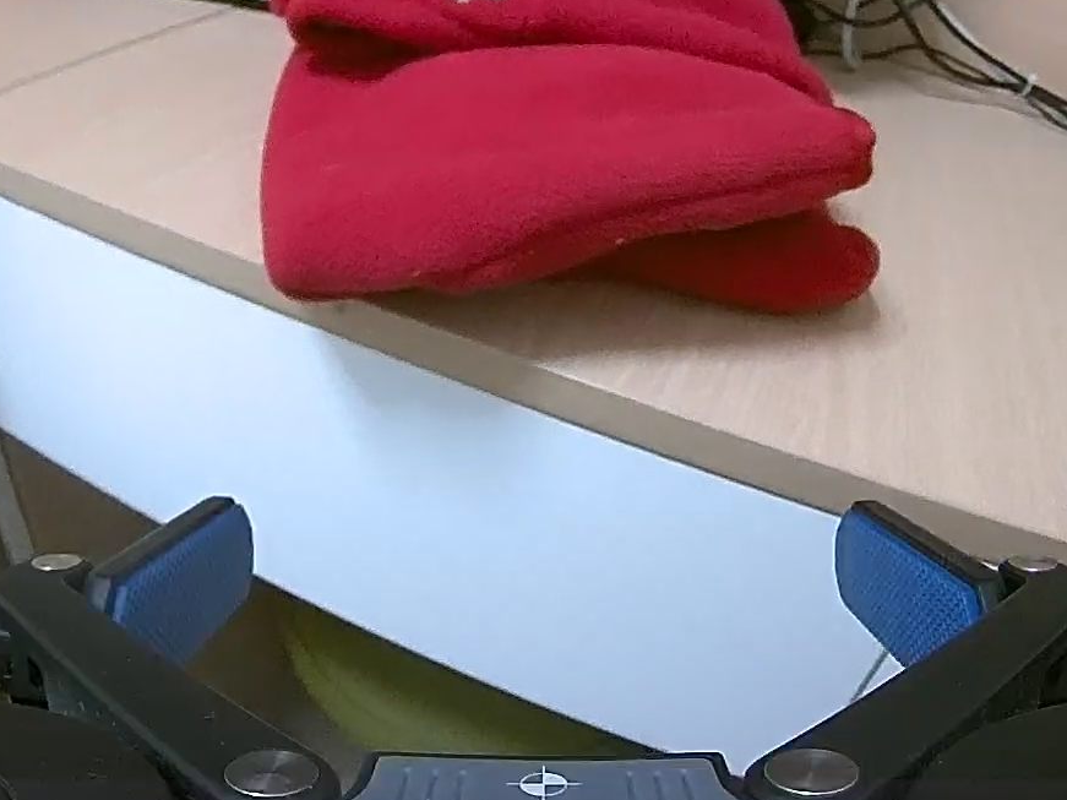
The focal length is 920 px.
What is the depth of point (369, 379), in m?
0.308
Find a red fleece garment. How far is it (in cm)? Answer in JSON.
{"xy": [539, 114], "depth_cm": 29.5}
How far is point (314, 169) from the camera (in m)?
0.284
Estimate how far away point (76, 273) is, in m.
0.349
